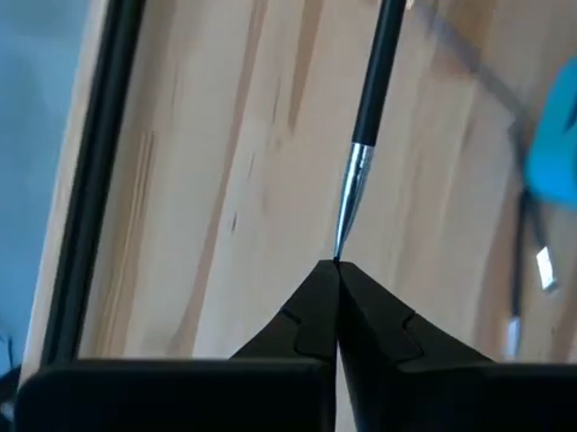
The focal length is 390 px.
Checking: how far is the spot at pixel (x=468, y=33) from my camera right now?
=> The distance between the lens and the spot at pixel (x=468, y=33) is 30.6 centimetres.
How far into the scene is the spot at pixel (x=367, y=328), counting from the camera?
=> The spot at pixel (x=367, y=328) has a depth from the camera of 7.1 centimetres.
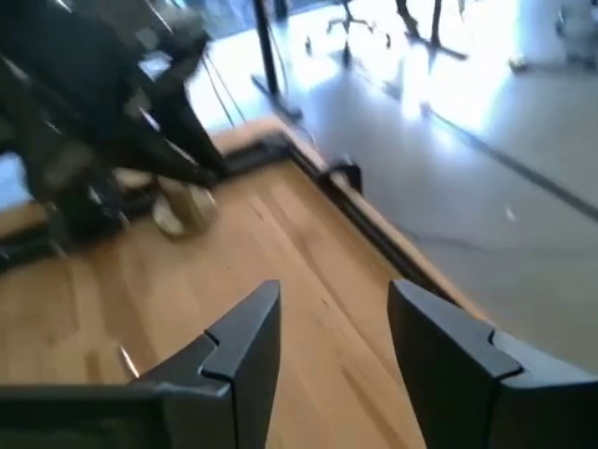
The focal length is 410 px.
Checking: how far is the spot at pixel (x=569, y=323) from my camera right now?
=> The distance between the lens and the spot at pixel (x=569, y=323) is 136.1 centimetres.
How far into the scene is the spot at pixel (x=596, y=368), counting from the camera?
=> The spot at pixel (x=596, y=368) has a depth from the camera of 124.6 centimetres.
